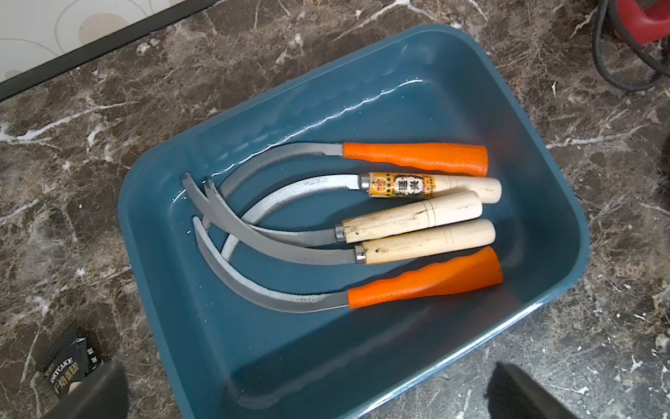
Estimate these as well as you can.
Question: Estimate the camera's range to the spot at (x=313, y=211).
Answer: It's 36.9 cm away.

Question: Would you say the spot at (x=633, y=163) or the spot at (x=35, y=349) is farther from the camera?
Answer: The spot at (x=633, y=163), it's more distant.

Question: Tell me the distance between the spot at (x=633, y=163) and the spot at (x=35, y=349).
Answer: The distance is about 62.5 cm.

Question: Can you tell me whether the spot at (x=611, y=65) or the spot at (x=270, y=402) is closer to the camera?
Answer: The spot at (x=270, y=402) is closer to the camera.

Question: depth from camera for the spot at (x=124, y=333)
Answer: 34.3 cm.

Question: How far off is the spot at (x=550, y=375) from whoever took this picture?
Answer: The spot at (x=550, y=375) sits about 37.3 cm away.

